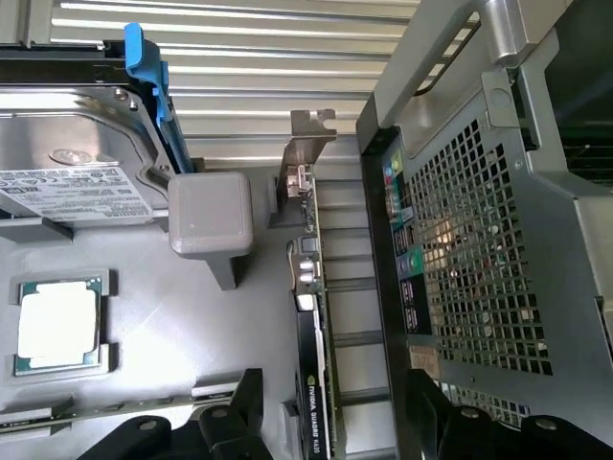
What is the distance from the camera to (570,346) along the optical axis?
4.92 inches

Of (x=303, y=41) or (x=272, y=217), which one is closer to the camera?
(x=272, y=217)

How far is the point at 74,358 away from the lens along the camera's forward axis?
227 millimetres

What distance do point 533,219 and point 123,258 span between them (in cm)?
24.2

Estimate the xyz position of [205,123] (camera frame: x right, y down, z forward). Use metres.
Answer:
(-0.079, -0.087, 0.295)

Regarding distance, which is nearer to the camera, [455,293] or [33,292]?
[455,293]

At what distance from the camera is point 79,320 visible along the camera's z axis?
231mm

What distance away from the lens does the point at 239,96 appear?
305 millimetres

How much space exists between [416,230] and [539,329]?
0.344 ft

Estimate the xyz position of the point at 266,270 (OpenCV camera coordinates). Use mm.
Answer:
(-28, 26, 269)

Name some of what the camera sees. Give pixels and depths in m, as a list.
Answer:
- grey tray (192,327): 0.252 m
- processor chip (57,325): 0.229 m
- hard drive (67,154): 0.158 m
- gpu (313,403): 0.162 m

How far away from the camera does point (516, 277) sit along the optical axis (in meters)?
0.149

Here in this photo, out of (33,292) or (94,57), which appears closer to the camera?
(94,57)

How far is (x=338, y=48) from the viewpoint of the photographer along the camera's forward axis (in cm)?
33.0

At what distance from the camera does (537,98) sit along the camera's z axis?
14.8 centimetres

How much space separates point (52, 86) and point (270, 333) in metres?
0.188

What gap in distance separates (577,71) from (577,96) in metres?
0.039

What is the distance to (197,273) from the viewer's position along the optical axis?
261mm
